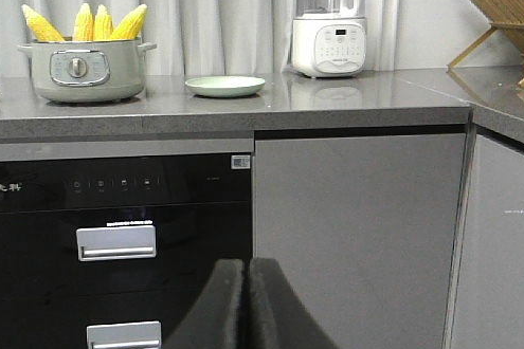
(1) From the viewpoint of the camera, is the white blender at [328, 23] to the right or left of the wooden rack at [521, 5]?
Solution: left
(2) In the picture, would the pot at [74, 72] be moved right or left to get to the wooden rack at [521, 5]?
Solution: right
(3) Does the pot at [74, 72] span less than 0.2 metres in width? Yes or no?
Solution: yes
